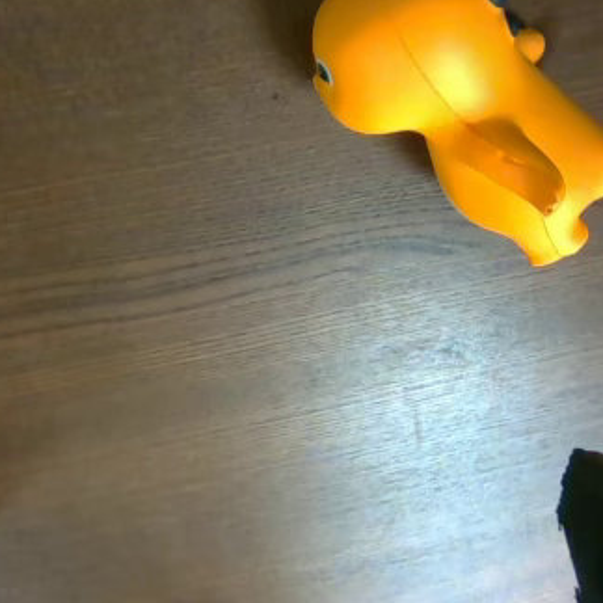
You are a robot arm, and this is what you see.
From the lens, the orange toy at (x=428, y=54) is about 19.9 centimeters away.
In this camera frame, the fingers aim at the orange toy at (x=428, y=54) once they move up.
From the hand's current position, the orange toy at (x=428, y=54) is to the right.
